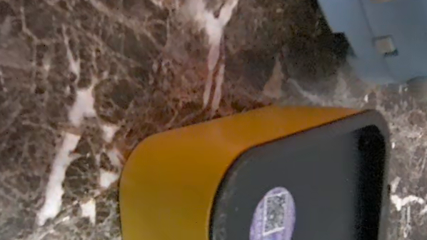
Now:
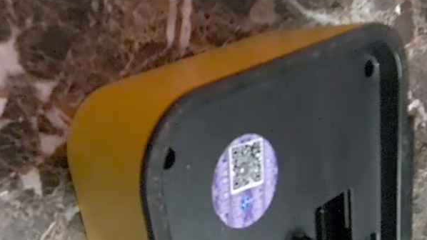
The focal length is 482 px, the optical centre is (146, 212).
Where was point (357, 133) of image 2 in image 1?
[349, 196]
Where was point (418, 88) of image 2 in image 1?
hidden
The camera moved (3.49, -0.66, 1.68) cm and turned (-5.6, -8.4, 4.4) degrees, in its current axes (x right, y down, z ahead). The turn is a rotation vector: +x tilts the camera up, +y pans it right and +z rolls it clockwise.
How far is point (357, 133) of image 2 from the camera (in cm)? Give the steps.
Match in image 1: (349, 196)
Lens distortion: small, but non-square pixels can throw off triangulation
Estimated depth ≈ 14.7 cm
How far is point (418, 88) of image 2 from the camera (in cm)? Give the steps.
Match in image 1: hidden, so can't triangulate
Estimated depth ≈ 22.5 cm
